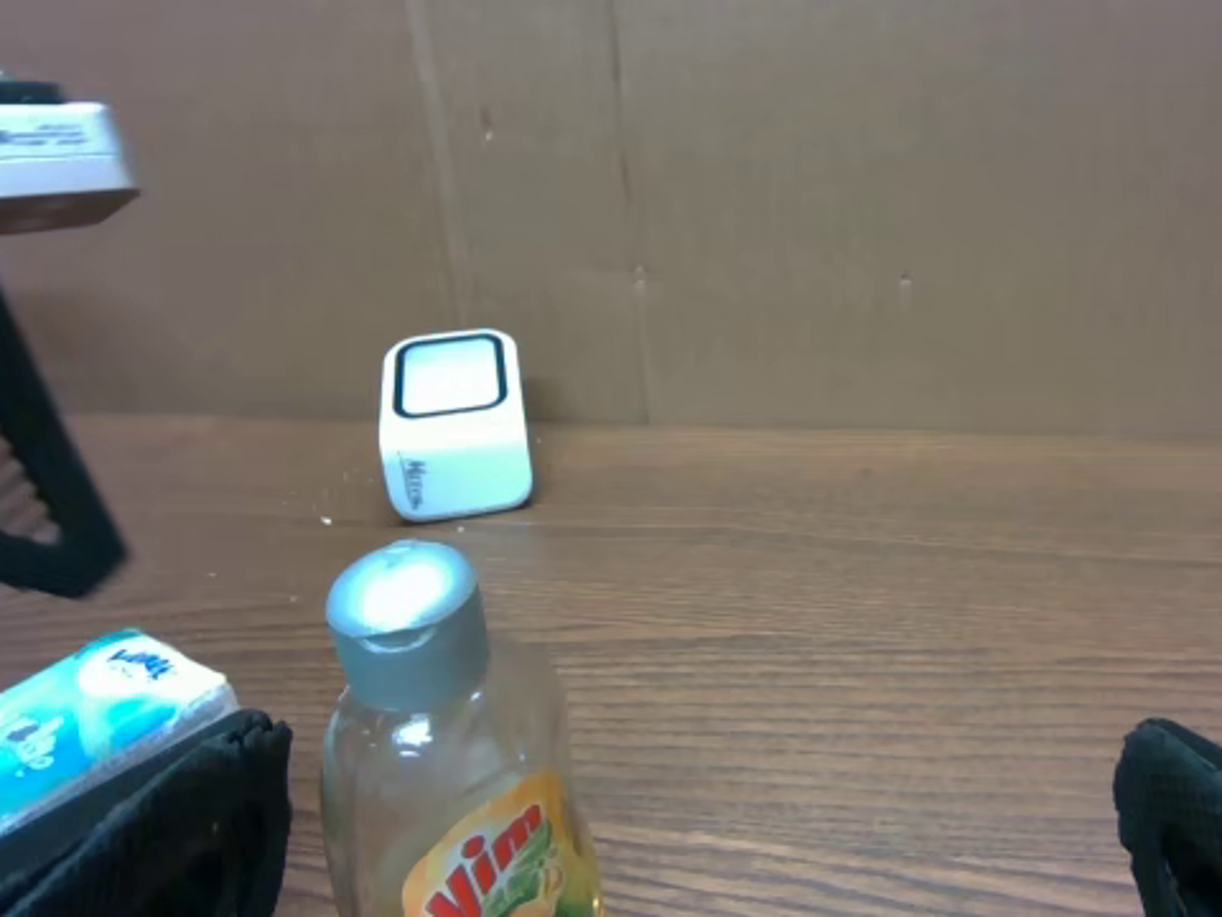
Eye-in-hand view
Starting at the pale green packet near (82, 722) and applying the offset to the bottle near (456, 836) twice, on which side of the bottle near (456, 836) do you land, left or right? Right
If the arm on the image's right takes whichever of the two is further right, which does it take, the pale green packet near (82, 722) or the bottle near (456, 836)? The bottle
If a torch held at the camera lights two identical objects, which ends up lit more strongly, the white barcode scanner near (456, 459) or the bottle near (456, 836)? The bottle
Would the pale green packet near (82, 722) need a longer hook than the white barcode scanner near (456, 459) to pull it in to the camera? No
